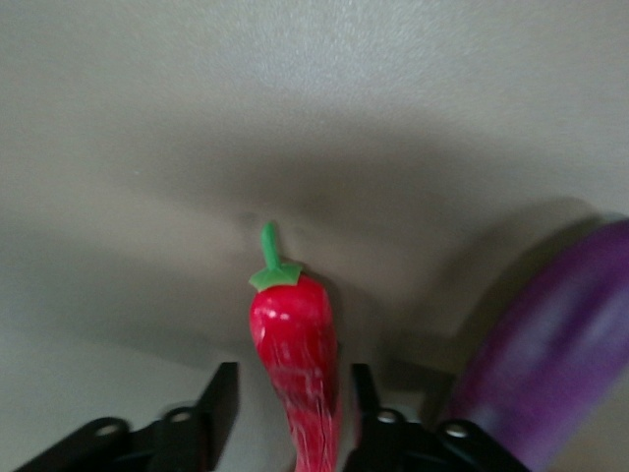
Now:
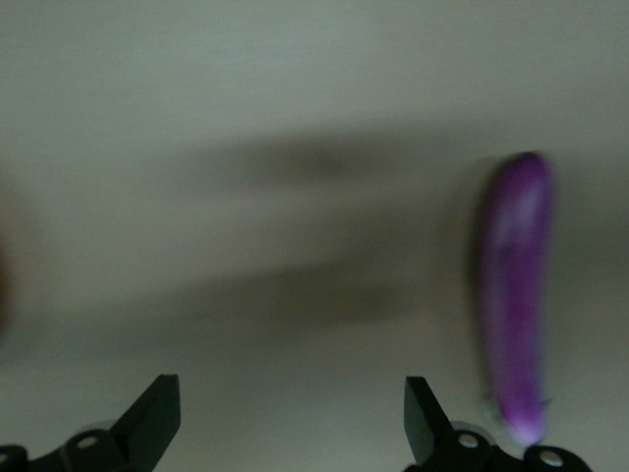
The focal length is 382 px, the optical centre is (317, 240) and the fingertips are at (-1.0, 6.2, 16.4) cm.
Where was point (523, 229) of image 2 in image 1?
[578, 348]
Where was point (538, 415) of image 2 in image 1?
out of view
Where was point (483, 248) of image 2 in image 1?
[505, 341]
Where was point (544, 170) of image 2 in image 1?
out of view
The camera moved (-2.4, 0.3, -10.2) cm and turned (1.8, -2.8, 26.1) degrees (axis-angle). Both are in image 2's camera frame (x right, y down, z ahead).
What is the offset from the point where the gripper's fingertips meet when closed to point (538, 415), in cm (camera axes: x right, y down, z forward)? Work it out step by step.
Same point in image 1: out of view, so can't triangulate
Depth ≈ 27.9 cm
Right of the camera ≈ 16.3 cm
Down from the camera ≈ 12.9 cm
From the fingertips = (right, down, depth) − fingertips = (16.3, 12.9, 27.9) − (-1.0, 6.2, 16.4) = (17.3, 6.7, 11.5) cm
Would closing now pinch that exact spot? no
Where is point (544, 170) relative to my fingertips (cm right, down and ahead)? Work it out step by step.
Same point in image 1: out of view, so can't triangulate
Depth ≈ 22.6 cm
Right of the camera ≈ 13.6 cm
Down from the camera ≈ -4.2 cm
From the fingertips = (right, down, depth) − fingertips = (13.6, -4.2, 22.6) − (-1.0, 6.2, 16.4) = (14.6, -10.4, 6.2) cm
Would closing now pinch that exact spot? no
